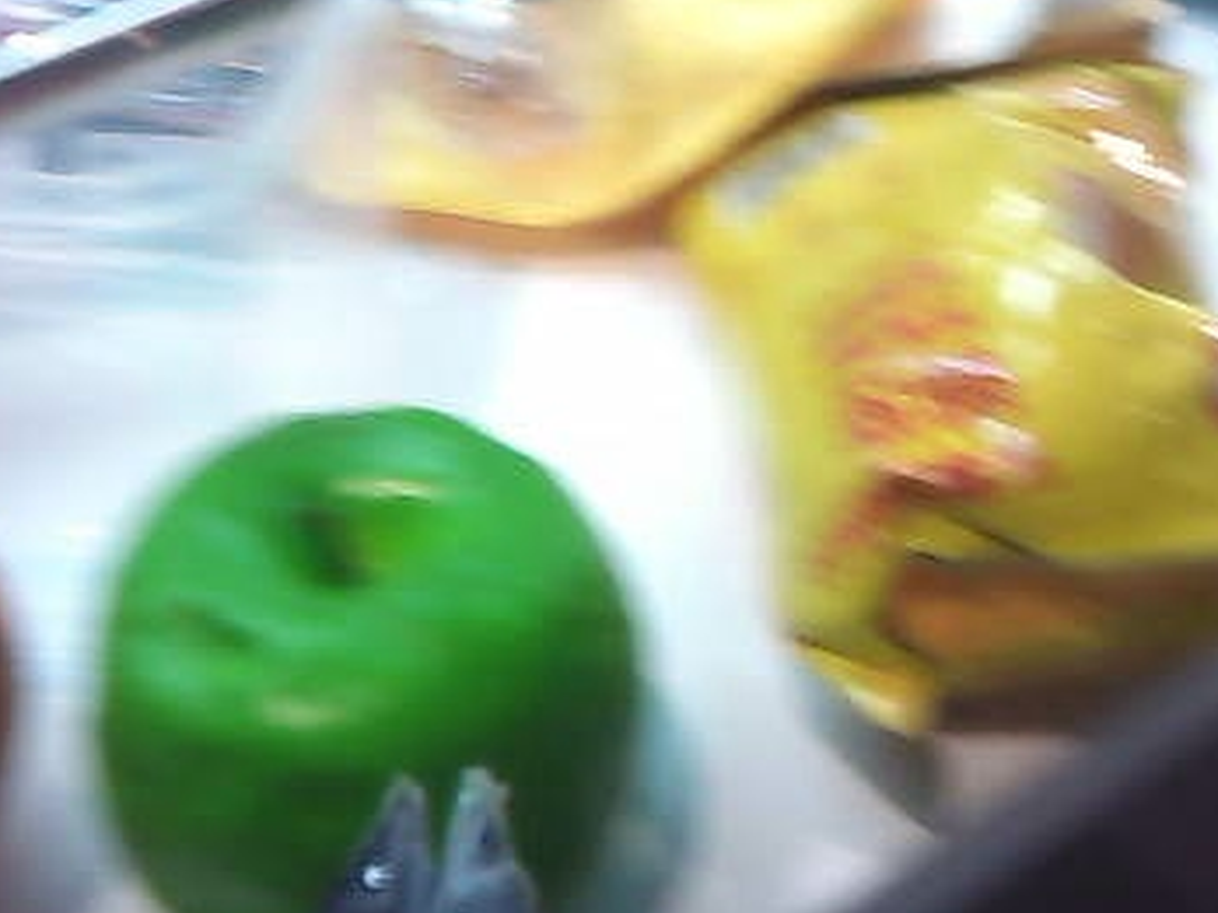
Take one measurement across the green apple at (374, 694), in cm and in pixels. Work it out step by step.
Actual size ≈ 7.3 cm
Endpoints: (96, 712), (645, 678)
Size in the image = √((645 - 96)² + (712 - 678)²) = 550 px
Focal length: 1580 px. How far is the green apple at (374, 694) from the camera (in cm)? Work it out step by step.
Depth = focal length · actual size / size in the image = 1580 · 7.3 / 550 = 21.0 cm
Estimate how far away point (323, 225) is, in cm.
39.3
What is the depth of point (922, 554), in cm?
24.2
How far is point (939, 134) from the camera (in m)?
0.319
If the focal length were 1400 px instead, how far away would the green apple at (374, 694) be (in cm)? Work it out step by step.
Depth = focal length · actual size / size in the image = 1400 · 7.3 / 550 = 18.6 cm
